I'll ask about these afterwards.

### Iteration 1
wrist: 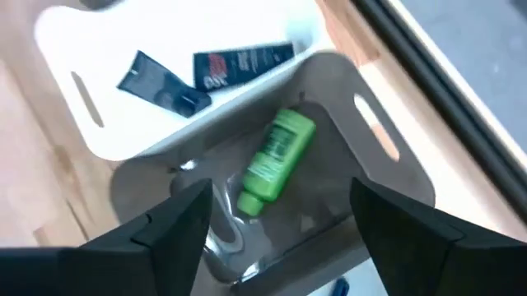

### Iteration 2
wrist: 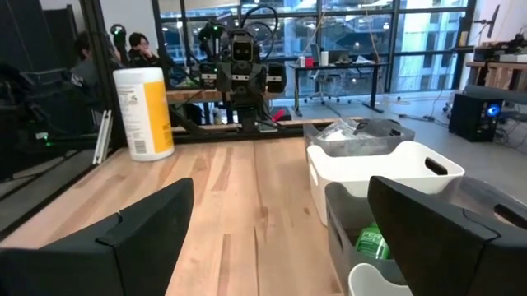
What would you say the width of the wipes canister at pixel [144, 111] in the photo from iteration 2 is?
The wipes canister at pixel [144, 111] in the photo from iteration 2: about 104 mm.
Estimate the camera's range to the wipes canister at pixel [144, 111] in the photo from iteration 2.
It's about 611 mm away.
